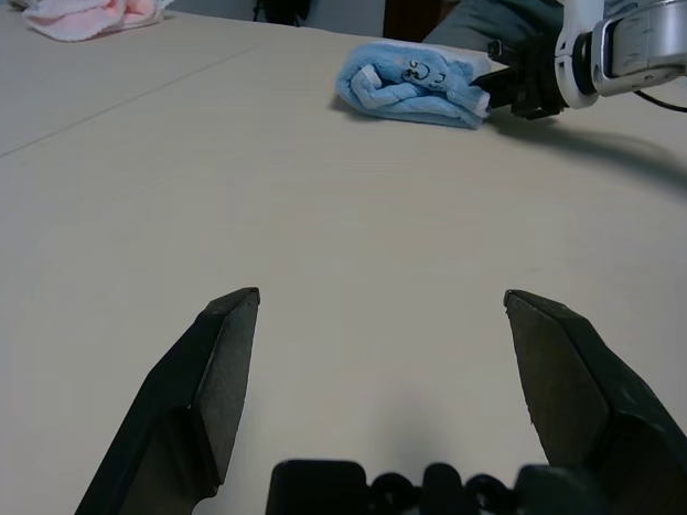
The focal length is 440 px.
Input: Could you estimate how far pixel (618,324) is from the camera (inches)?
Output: Maybe 9.6 inches.
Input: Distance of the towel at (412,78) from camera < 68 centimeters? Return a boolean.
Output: True
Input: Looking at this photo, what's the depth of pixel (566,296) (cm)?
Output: Around 26.1 centimeters.
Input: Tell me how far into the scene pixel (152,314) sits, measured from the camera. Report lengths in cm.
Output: Approximately 23.6 centimeters.
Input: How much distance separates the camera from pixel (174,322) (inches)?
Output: 9.2 inches, roughly.
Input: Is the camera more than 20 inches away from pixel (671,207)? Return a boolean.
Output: False
